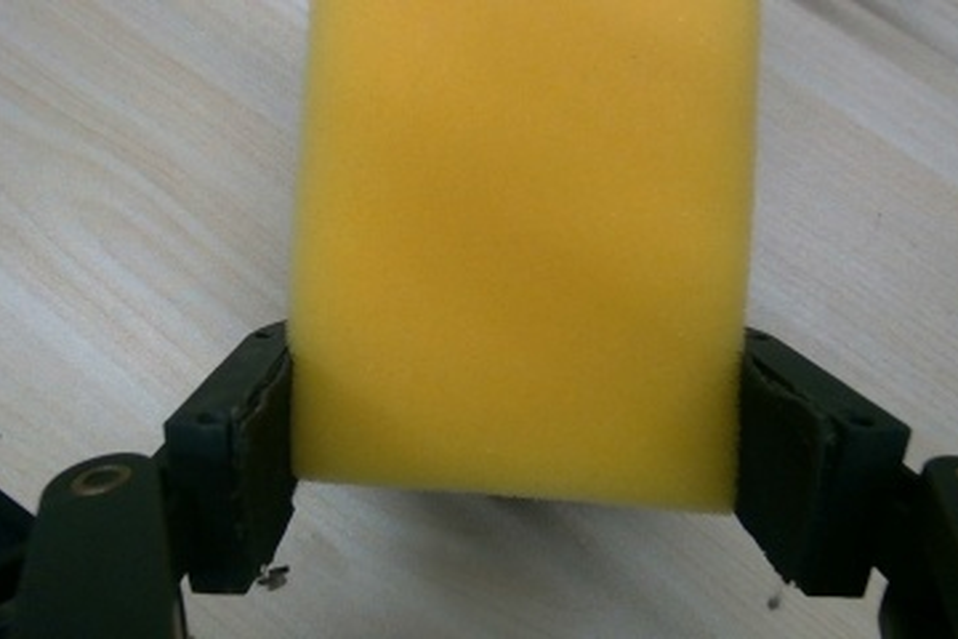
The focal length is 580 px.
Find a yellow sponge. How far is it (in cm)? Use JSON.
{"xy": [528, 182], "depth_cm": 8.2}
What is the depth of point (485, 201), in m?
0.082
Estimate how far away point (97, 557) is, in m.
0.054
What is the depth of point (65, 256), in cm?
14.2
